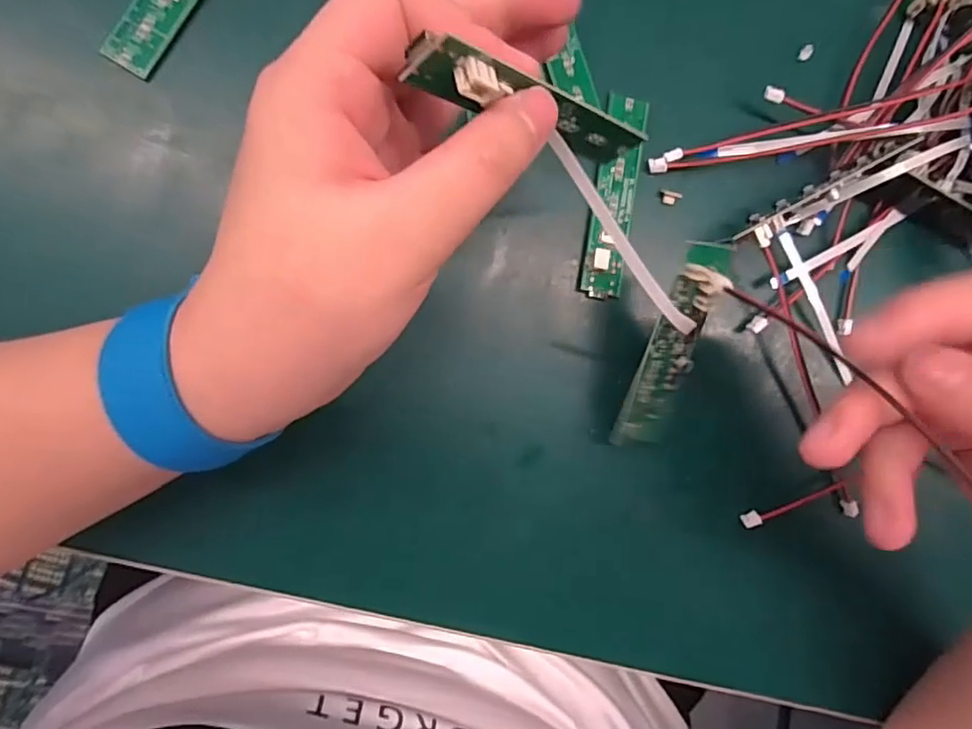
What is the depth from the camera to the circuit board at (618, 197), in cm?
24.3
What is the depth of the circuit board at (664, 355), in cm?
21.9
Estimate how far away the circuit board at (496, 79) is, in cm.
15.5
